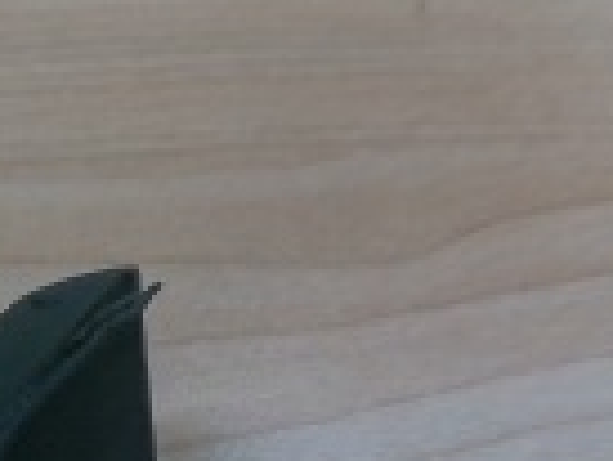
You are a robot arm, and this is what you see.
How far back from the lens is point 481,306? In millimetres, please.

Roughly 125 mm.

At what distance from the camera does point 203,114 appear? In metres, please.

Roughly 0.14 m.

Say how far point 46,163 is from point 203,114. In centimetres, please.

Roughly 2 cm.

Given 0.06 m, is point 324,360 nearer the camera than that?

Nope.

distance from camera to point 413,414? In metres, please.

Roughly 0.12 m.

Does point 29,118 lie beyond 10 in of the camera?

Nope.

